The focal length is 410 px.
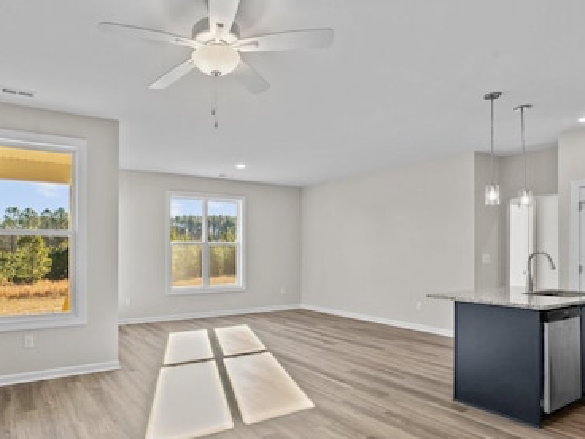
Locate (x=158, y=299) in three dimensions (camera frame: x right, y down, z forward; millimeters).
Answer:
(-2470, 1464, 6975)

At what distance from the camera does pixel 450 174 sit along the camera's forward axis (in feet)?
21.9

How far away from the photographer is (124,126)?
4.45 m

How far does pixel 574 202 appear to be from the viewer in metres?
5.47

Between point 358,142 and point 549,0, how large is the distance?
3053 millimetres

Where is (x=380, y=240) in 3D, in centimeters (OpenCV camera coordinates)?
(145, 41, 758)

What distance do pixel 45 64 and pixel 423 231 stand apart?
576 cm

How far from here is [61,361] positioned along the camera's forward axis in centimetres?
368

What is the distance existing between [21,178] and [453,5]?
3865 millimetres

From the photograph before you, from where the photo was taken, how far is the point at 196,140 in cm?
522

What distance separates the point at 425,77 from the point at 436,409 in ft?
8.90

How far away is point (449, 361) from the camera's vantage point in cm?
500

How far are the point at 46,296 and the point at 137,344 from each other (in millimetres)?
1762

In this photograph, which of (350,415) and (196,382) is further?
(196,382)

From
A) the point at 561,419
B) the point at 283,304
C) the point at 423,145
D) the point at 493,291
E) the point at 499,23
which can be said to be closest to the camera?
the point at 499,23

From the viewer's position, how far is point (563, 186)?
5.62 meters

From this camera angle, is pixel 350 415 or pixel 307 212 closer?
pixel 350 415

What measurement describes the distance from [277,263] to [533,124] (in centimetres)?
502

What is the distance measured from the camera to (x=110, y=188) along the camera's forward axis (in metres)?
4.06

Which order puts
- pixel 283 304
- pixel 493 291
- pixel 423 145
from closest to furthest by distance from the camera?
pixel 493 291, pixel 423 145, pixel 283 304

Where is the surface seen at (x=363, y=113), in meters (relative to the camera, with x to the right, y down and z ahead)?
(0.67, -1.08, 4.55)

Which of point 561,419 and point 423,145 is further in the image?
point 423,145

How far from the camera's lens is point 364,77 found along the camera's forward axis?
3592 millimetres
